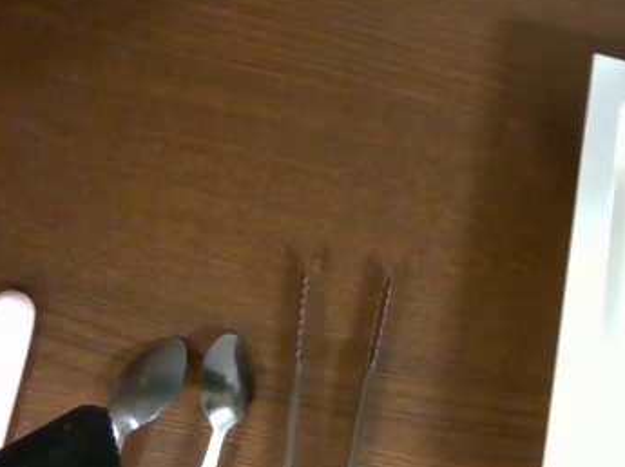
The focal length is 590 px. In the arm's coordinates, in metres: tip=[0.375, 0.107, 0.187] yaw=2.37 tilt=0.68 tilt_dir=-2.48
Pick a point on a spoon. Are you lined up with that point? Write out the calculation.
Spoon: pixel (225, 382)
Spot straight below the gripper: (352, 384)
Offset right in the picture ≈ -0.059 m
Offset up in the picture ≈ -0.001 m
Picture right, in the arm's axes = (cos(yaw), sin(yaw)) = (cos(2.37), sin(2.37)) = (-0.717, 0.697)
Picture up, in the arm's axes = (-sin(yaw), cos(yaw)) = (-0.697, -0.717)
Move = offset right · picture right + offset up · picture up = -0.059 · (-0.717, 0.697) + (-0.001) · (-0.697, -0.717) = (0.043, -0.040) m
Target = tip + move = (0.375, 0.107) + (0.043, -0.040) = (0.418, 0.067) m
Length of the move = √(0.043² + (-0.040)²) = 0.059 m
Lined up (within 0.02 m)? 0.059 ≥ 0.02, so no
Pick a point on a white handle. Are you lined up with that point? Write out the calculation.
White handle: pixel (8, 314)
Spot straight below the gripper: (352, 384)
Offset right in the picture ≈ -0.160 m
Offset up in the picture ≈ 0.030 m
Picture right, in the arm's axes = (cos(yaw), sin(yaw)) = (cos(2.37), sin(2.37)) = (-0.717, 0.697)
Picture up, in the arm's axes = (-sin(yaw), cos(yaw)) = (-0.697, -0.717)
Move = offset right · picture right + offset up · picture up = -0.160 · (-0.717, 0.697) + 0.030 · (-0.697, -0.717) = (0.094, -0.133) m
Target = tip + move = (0.375, 0.107) + (0.094, -0.133) = (0.469, -0.026) m
Length of the move = √(0.094² + (-0.133)²) = 0.163 m
Lined up (within 0.02 m)? 0.163 ≥ 0.02, so no
